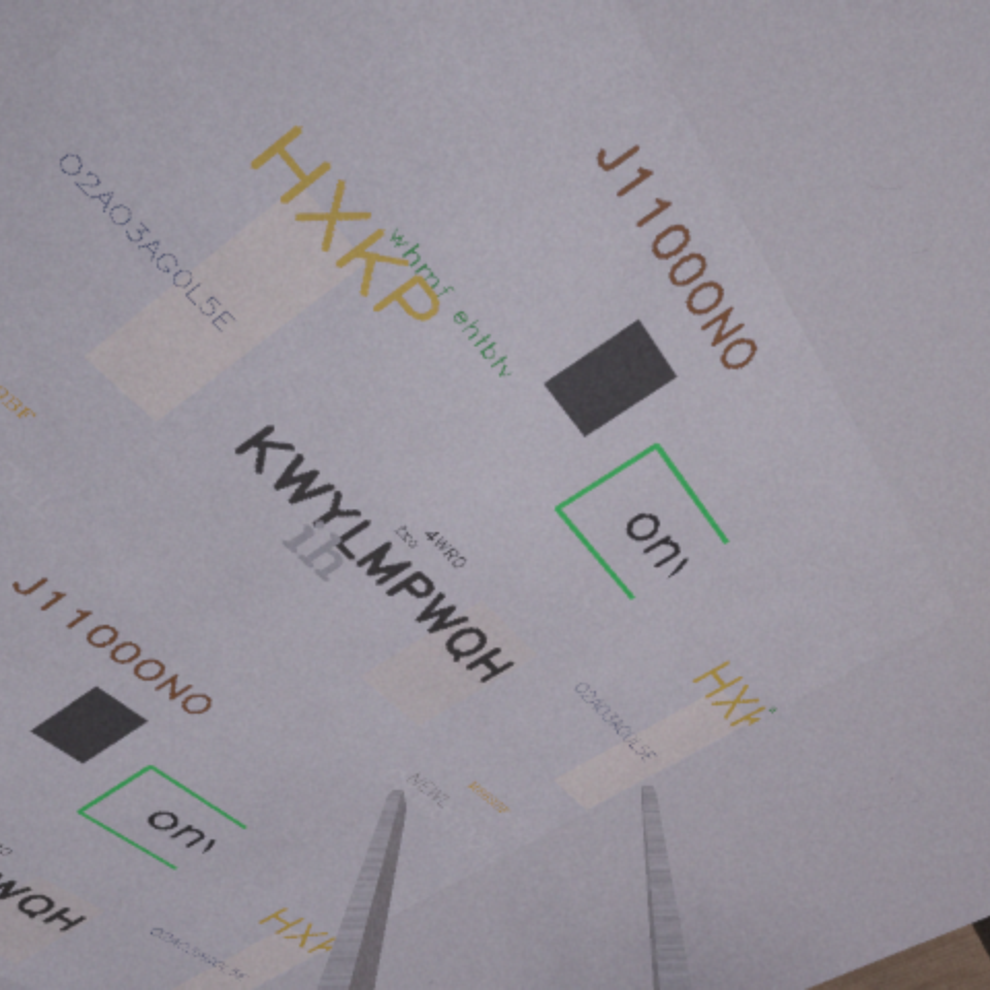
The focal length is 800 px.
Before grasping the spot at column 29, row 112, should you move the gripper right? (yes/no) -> no
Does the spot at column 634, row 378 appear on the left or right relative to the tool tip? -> right
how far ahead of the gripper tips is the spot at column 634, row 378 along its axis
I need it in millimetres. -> 69 mm
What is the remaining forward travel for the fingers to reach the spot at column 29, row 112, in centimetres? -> 6.1 cm
